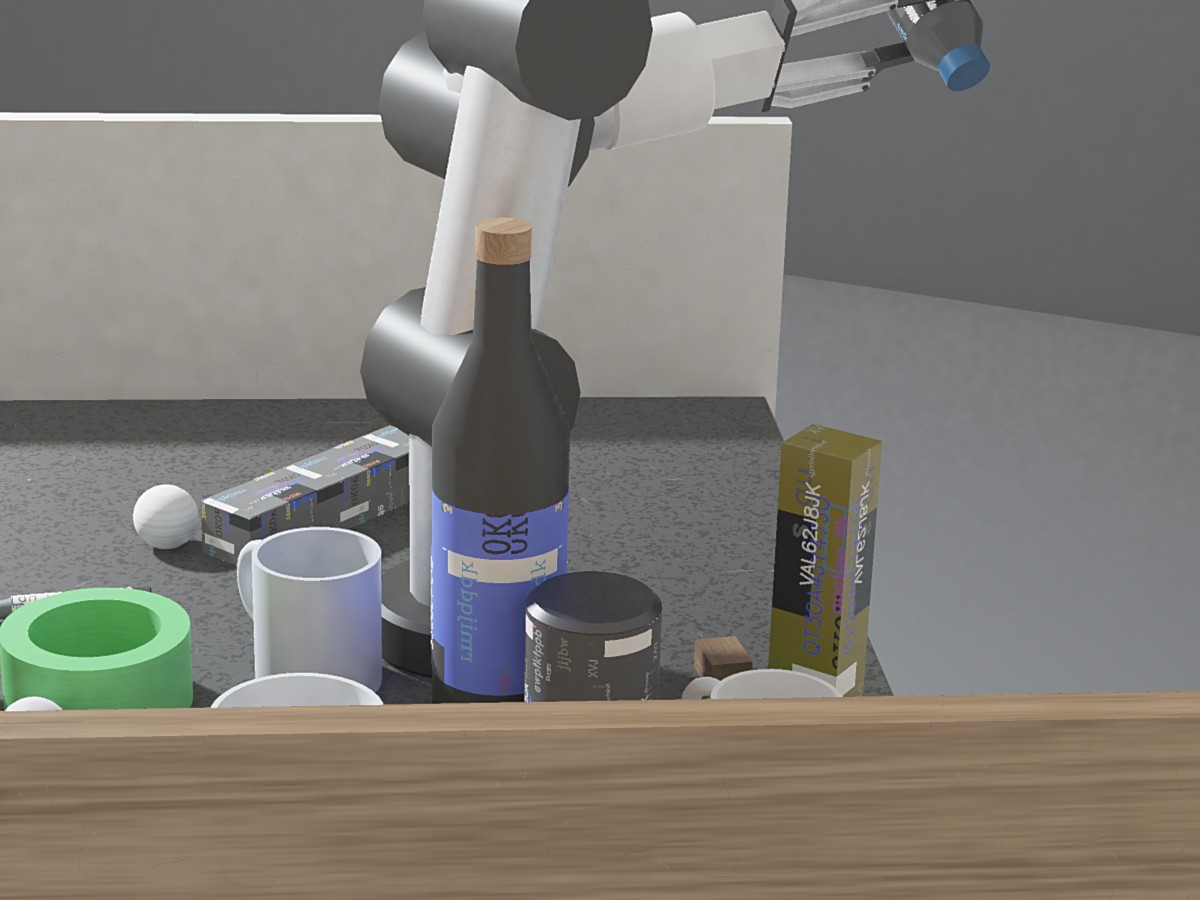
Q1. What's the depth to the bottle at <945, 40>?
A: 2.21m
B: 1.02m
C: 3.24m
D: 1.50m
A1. D: 1.50m

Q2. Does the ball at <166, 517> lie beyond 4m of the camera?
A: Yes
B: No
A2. B: No

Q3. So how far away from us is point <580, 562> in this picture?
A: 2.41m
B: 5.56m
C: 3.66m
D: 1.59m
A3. D: 1.59m

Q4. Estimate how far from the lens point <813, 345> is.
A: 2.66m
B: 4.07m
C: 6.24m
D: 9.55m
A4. B: 4.07m

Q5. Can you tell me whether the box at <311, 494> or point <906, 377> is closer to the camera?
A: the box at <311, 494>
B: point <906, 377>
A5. A: the box at <311, 494>

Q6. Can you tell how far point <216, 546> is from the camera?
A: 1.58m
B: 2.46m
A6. A: 1.58m

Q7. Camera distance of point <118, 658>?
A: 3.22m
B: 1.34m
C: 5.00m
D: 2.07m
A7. B: 1.34m

